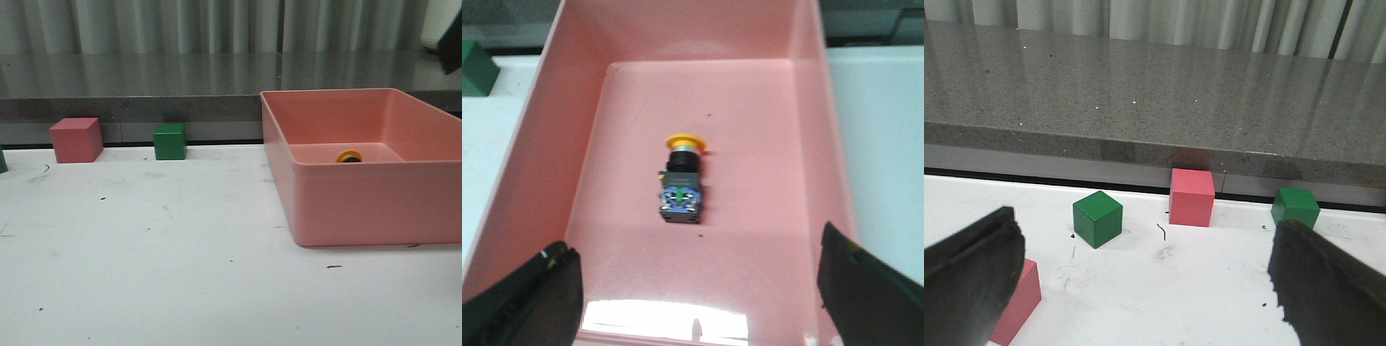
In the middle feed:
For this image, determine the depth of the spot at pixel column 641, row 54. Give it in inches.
16.6 inches.
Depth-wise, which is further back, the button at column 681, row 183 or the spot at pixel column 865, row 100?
the spot at pixel column 865, row 100
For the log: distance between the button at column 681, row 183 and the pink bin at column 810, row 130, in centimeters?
About 12.1 centimeters.
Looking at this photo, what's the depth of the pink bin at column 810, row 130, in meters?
Approximately 0.316 meters.
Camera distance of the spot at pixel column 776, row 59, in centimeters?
Somewhere near 41.4 centimeters.
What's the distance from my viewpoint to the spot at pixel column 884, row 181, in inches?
Approximately 13.3 inches.
